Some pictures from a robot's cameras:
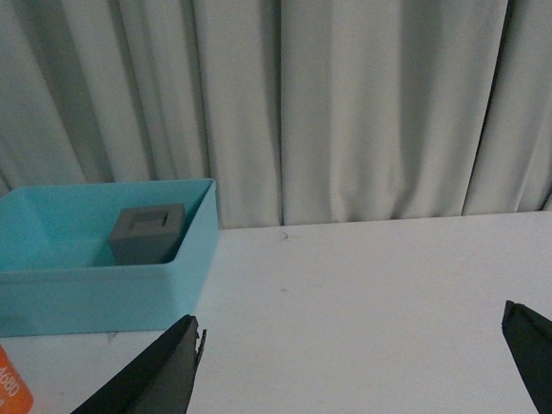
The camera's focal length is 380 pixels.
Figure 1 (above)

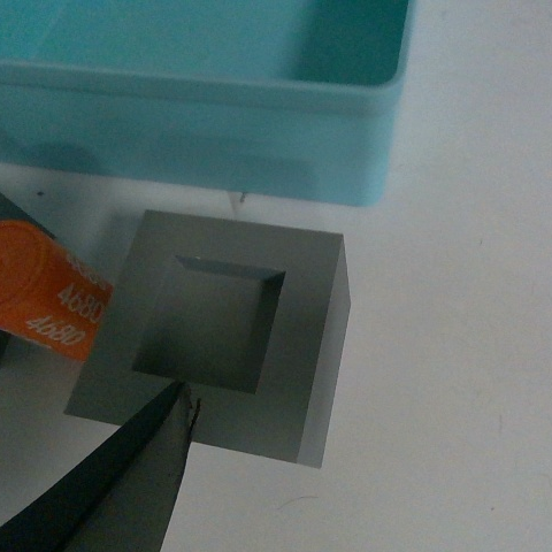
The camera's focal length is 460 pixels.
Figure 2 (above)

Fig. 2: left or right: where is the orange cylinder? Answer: left
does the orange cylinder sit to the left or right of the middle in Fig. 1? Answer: left
